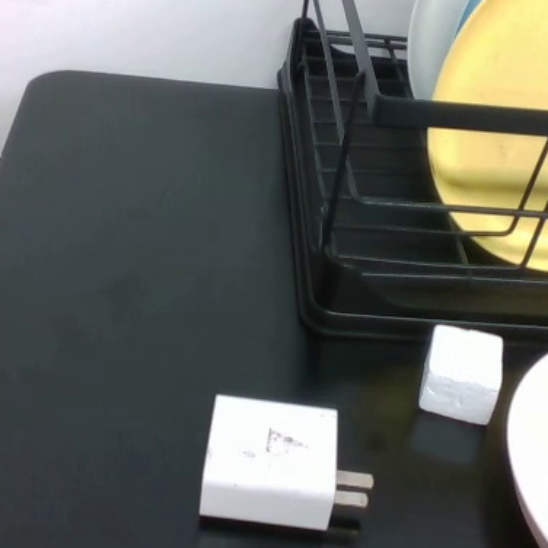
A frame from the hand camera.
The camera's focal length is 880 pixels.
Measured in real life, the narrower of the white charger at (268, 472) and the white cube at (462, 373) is the white cube.
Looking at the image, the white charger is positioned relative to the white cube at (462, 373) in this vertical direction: down.
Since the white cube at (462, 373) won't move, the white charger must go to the right in the image to meet it.
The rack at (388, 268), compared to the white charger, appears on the right side in the image.
